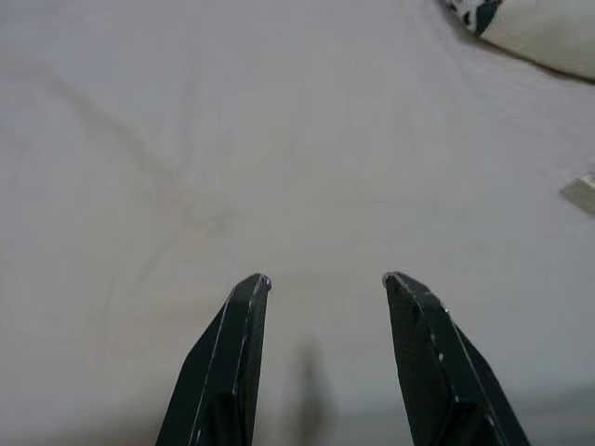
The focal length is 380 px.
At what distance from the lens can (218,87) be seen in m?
0.34

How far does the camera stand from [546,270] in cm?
24.2

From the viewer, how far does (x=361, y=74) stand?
0.36m

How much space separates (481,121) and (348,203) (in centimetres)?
16.1

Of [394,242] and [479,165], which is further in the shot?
[479,165]

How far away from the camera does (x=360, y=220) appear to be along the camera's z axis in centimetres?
25.6

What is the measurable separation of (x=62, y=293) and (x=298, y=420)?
0.488ft

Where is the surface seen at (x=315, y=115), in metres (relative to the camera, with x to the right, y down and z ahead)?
(0.014, -0.091, 0.320)

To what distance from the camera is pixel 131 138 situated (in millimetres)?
289

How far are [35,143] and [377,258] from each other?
0.858 feet

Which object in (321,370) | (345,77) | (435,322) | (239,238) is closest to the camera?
(435,322)

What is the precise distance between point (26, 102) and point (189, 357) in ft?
1.09

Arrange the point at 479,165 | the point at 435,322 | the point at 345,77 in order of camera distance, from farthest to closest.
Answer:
the point at 345,77 > the point at 479,165 > the point at 435,322

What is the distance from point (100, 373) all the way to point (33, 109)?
9.04 inches

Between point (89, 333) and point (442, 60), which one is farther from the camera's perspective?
point (442, 60)

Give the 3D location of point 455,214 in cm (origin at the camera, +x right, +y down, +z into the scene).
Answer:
(10.9, -0.7, 26.5)

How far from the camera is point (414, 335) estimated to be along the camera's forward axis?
86 mm

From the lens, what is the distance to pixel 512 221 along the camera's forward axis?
264 mm

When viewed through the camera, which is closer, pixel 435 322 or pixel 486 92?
pixel 435 322

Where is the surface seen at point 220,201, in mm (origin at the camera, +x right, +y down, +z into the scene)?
(-53, -15, 258)

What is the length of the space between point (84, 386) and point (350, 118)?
0.862ft

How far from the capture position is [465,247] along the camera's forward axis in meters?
0.25

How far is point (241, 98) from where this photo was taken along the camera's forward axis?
0.33m
